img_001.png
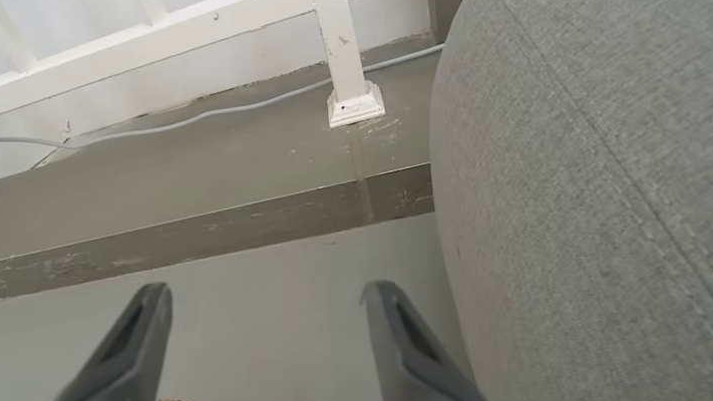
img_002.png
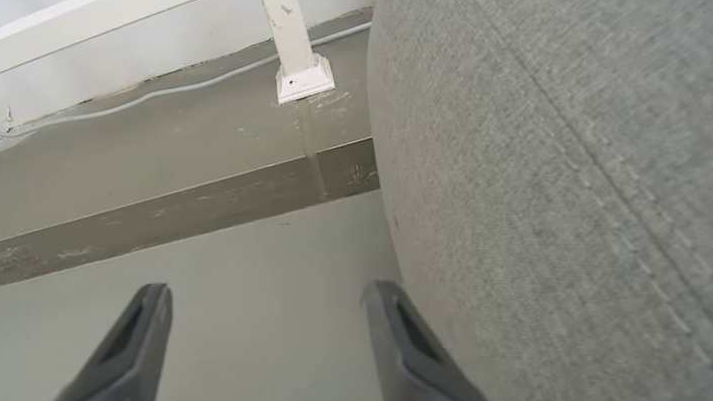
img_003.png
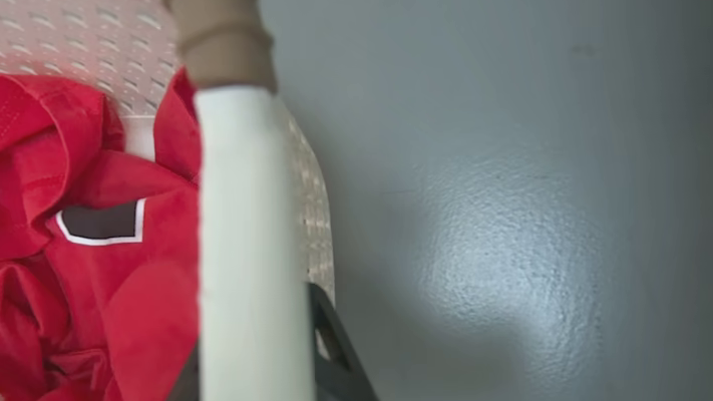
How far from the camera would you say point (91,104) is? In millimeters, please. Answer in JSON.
{"result_mm": 161}
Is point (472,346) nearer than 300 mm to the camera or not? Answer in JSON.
{"result": true}
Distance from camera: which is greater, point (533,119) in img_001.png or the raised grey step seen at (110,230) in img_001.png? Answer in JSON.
{"result": "raised grey step seen at (110,230) in img_001.png"}
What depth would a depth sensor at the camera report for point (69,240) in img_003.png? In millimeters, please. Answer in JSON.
{"result_mm": 156}
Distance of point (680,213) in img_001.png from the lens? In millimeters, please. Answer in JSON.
{"result_mm": 145}
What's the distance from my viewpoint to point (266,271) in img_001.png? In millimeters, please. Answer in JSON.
{"result_mm": 587}
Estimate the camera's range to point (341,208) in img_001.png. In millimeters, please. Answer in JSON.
{"result_mm": 591}
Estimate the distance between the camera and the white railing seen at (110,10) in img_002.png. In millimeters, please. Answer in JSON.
{"result_mm": 524}
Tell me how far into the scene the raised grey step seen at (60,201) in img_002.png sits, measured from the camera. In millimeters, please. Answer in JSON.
{"result_mm": 576}
